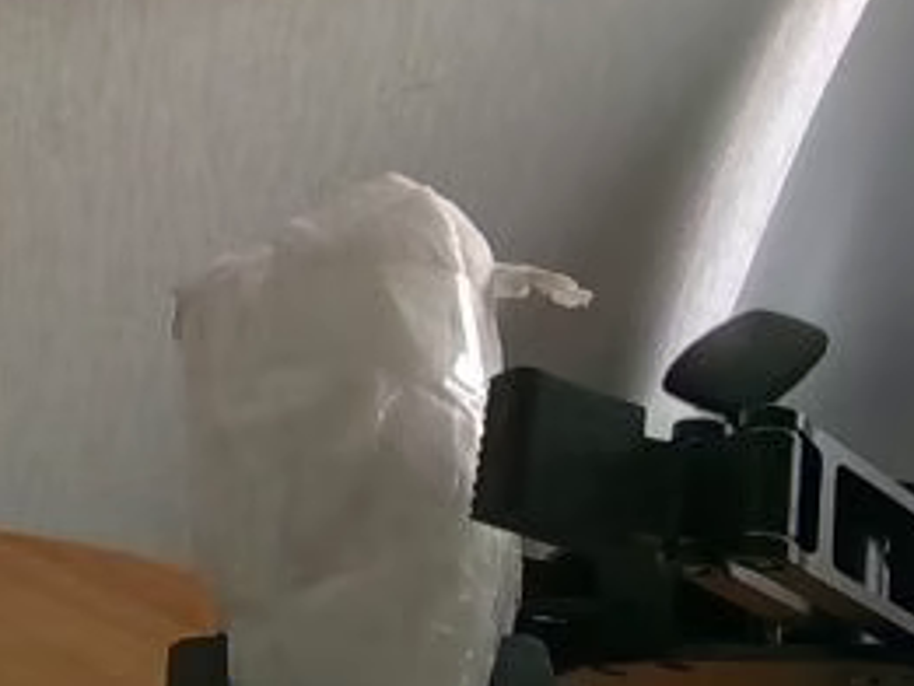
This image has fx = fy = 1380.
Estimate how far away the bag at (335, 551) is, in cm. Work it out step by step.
True span ≈ 4.1 cm
Opposite edges: (192, 534), (515, 574)
Apparent span = √((515 - 192)² + (574 - 534)²) = 325 px
Distance = focal length · true span / apparent span = 1380 · 4.1 / 325 = 17.4 cm
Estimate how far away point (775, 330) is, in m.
1.28
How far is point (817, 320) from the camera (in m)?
1.31
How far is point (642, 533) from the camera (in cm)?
16.1
